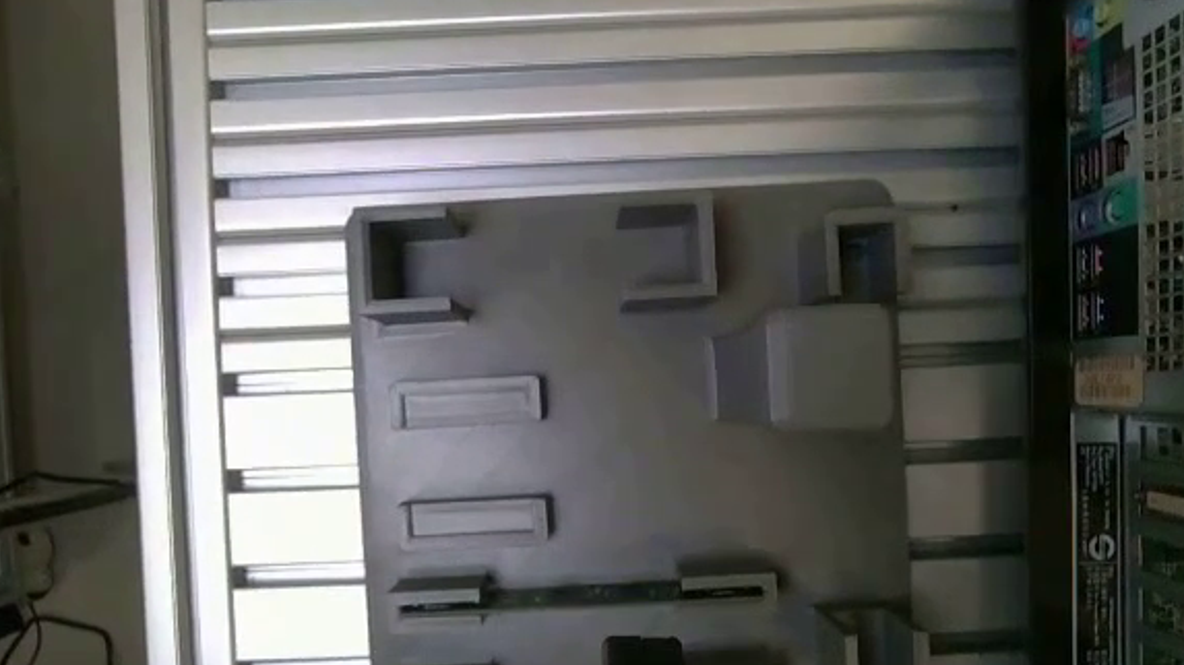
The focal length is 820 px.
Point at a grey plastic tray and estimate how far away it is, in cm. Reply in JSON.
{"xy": [631, 397], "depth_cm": 32.1}
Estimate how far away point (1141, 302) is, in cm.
27.0
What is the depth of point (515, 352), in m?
0.322
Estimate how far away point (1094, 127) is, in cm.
29.1
